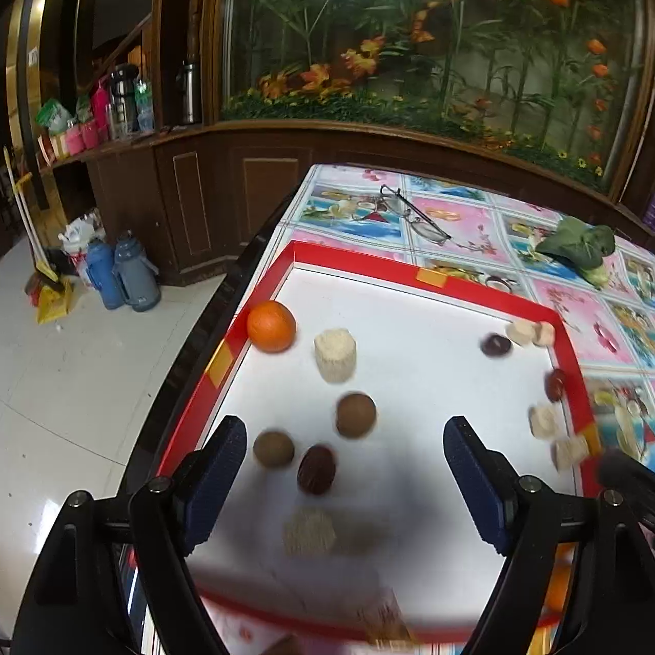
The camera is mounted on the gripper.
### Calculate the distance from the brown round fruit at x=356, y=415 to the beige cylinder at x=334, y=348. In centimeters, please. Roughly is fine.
4

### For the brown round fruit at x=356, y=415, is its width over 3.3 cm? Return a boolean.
false

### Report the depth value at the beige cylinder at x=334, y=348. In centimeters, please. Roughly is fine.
18

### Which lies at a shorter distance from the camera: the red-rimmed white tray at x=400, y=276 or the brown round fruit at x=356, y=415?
brown round fruit

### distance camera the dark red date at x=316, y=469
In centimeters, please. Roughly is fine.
14

